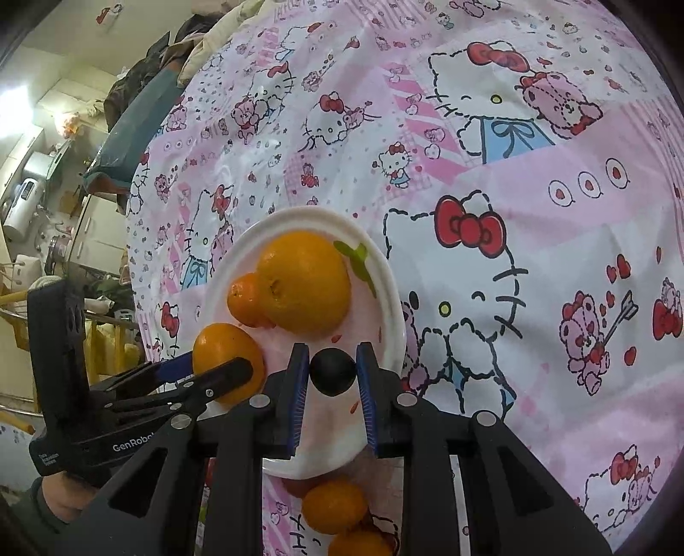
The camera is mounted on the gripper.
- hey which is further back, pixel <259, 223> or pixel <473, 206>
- Farther: pixel <259, 223>
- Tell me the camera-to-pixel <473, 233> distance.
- Approximately 12.4 centimeters.
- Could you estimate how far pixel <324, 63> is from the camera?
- Roughly 23.2 centimeters from the viewpoint.
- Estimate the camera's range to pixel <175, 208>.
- Close to 33.2 centimeters.
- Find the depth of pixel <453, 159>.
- 13.8 centimeters or so.
